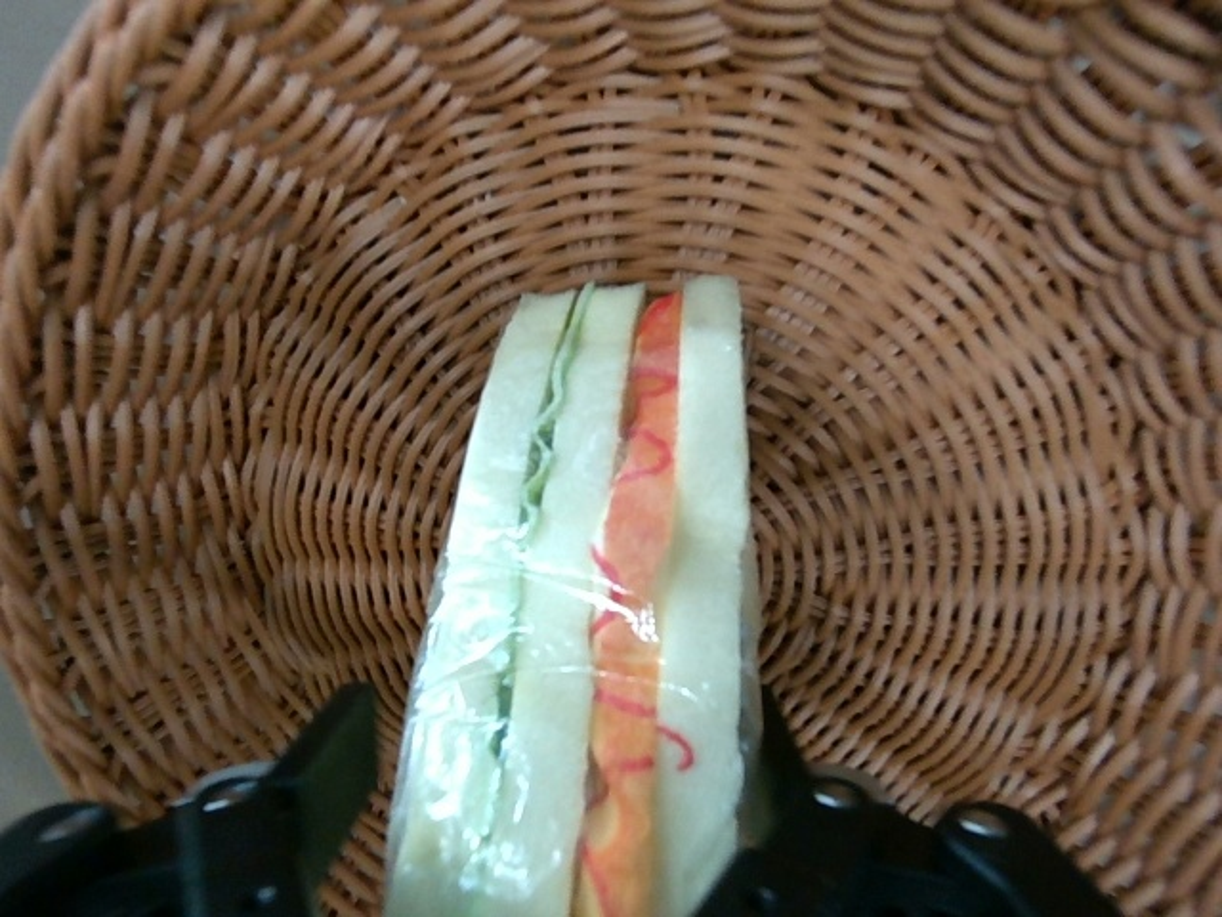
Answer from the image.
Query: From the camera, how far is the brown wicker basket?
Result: 17.3 centimetres
